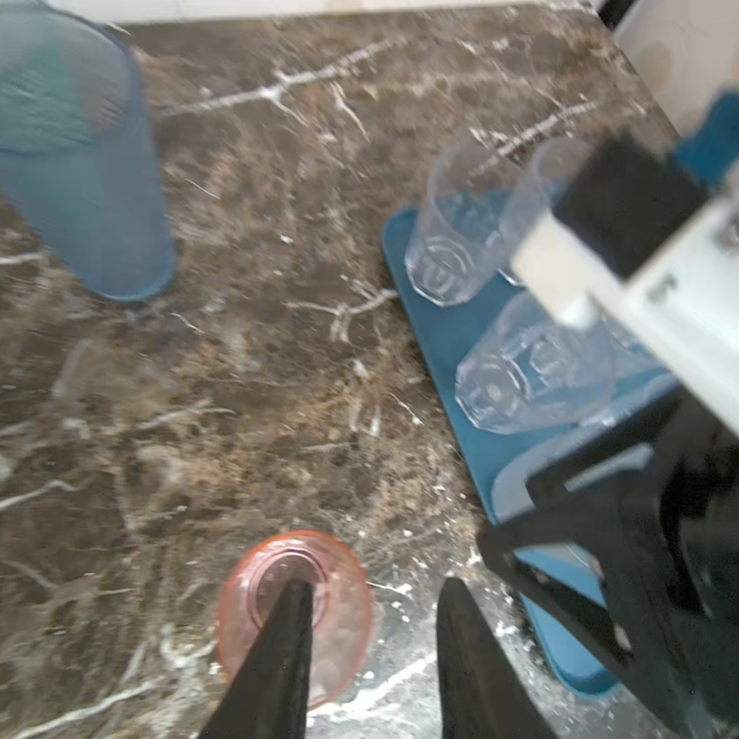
Input: Estimate how far the blue tray seen at (448, 329) sits to the left or right of the gripper tips.
A) right: 6.5cm
B) left: 6.5cm
Output: A
Input: Estimate how far the blue tumbler seen at (29, 80) sits to the left or right of the gripper tips.
A) right: 17.8cm
B) left: 17.8cm
Output: B
Input: Figure out if the end effector must move up or down in its own image frame to point at the blue tumbler seen at (29, 80).
A) down
B) up
Output: B
Input: From the tips of the fingers, how far forward along the approach axis is the blue tray seen at (448, 329)?
A) 9.7cm
B) 26.8cm
C) 44.4cm
D) 16.1cm
Output: B
